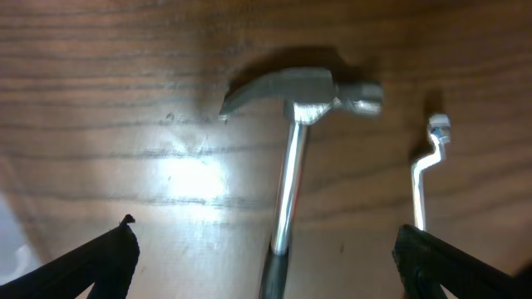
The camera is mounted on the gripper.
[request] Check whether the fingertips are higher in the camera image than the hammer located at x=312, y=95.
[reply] No
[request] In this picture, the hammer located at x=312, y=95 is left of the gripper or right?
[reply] Right
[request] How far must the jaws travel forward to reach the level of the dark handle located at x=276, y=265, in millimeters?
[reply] About 50mm
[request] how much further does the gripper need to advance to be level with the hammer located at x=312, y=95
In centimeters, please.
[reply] About 4cm
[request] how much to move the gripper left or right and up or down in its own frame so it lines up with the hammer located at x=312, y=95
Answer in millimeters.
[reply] Right: 20mm, then up: 45mm
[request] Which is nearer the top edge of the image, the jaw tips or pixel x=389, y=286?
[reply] The jaw tips
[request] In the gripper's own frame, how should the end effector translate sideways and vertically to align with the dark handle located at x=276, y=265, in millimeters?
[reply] Right: 8mm, then down: 65mm
